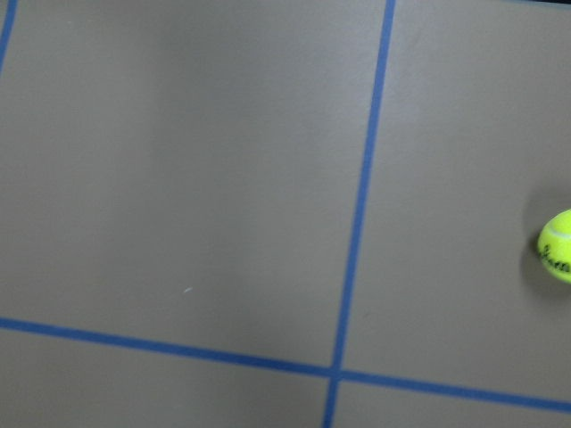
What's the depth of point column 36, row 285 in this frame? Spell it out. Forty centimetres
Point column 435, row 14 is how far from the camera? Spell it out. Forty-four centimetres
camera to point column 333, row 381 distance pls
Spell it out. Thirty-nine centimetres
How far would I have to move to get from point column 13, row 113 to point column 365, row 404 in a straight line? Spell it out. Forty-six centimetres
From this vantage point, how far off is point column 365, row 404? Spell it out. Thirty-nine centimetres
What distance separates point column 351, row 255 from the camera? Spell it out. Forty-one centimetres
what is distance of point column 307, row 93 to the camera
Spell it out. Forty-three centimetres
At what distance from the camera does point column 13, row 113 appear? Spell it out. Forty-three centimetres
